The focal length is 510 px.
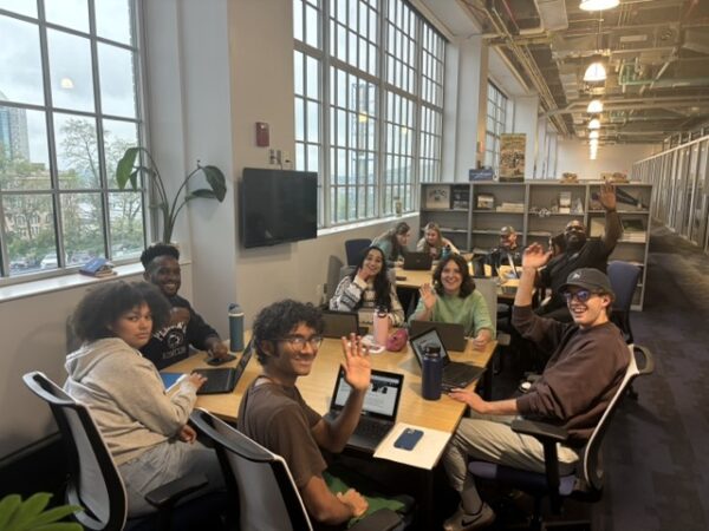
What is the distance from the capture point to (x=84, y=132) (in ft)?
10.3

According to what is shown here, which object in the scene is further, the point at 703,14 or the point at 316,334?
the point at 703,14

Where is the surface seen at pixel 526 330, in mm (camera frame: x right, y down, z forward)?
(875, 334, 2598)

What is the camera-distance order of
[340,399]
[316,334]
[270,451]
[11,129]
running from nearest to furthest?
[270,451] < [316,334] < [340,399] < [11,129]

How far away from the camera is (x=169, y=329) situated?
273 centimetres

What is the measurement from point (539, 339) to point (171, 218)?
2.51 meters

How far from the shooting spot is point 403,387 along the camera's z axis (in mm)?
2176

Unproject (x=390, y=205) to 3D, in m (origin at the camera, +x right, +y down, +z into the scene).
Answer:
(0.53, -0.88, 7.49)

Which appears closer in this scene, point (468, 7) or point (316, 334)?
point (316, 334)

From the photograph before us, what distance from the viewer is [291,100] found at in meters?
4.16

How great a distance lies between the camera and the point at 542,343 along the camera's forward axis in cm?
259

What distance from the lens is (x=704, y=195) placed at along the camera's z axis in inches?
428

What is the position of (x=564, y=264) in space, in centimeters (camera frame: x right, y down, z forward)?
(184, -1, 447)

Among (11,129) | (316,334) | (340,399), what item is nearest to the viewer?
(316,334)

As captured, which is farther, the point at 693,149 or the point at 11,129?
the point at 693,149

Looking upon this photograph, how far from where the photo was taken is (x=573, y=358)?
2.02m

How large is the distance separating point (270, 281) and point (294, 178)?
0.87m

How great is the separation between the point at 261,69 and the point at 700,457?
3839mm

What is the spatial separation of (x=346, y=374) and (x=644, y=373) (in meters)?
1.24

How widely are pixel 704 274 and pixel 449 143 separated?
16.3ft

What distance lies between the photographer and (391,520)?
1450mm

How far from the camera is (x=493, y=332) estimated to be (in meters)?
2.87

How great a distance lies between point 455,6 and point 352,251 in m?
4.25
